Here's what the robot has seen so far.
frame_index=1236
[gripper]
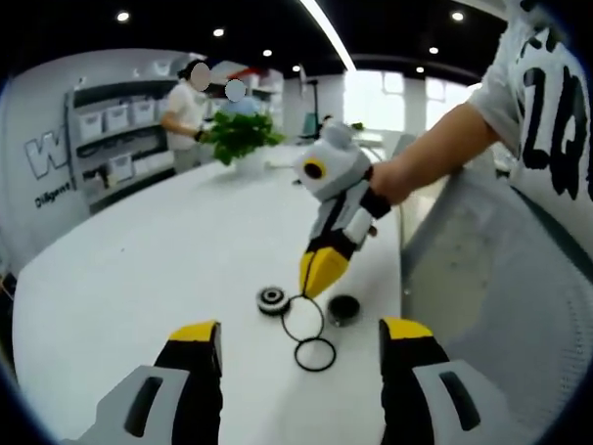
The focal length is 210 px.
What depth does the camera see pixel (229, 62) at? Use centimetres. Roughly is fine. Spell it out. three hundred four centimetres
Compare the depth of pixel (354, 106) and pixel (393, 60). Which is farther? pixel (354, 106)
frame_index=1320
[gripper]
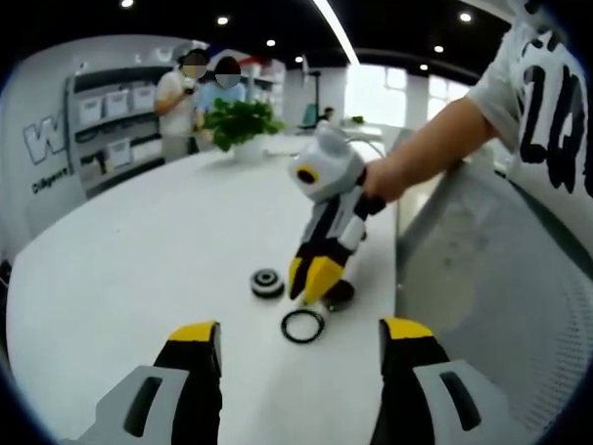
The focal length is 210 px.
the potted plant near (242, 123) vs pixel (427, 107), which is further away pixel (427, 107)
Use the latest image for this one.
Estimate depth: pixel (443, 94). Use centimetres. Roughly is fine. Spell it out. three hundred forty-four centimetres
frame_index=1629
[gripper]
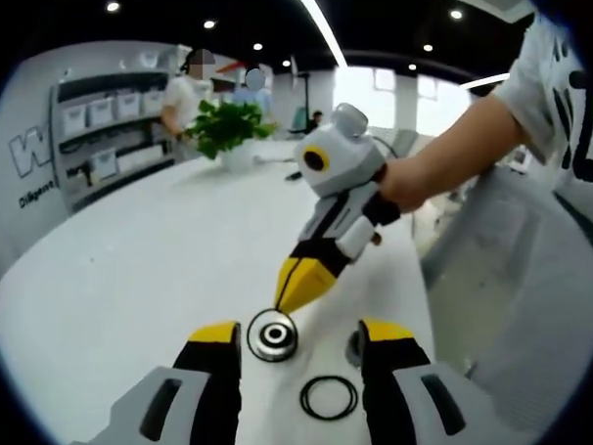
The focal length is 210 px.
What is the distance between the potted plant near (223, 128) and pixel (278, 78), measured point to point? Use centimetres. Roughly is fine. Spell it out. four hundred eighty-nine centimetres
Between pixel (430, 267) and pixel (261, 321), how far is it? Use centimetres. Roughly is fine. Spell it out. twenty-six centimetres
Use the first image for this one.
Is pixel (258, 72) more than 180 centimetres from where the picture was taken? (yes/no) yes
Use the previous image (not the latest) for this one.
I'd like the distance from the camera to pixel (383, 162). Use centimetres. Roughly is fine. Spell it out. twenty-six centimetres
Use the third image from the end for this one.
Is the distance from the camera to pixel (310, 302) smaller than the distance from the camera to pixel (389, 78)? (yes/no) yes
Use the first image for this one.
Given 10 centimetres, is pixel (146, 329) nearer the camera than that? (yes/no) no
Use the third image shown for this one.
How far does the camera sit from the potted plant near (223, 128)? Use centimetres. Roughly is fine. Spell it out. sixty-eight centimetres
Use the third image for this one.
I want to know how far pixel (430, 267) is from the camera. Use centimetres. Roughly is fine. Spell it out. twenty-seven centimetres
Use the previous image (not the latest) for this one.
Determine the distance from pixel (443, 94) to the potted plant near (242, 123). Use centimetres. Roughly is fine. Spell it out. five hundred forty centimetres
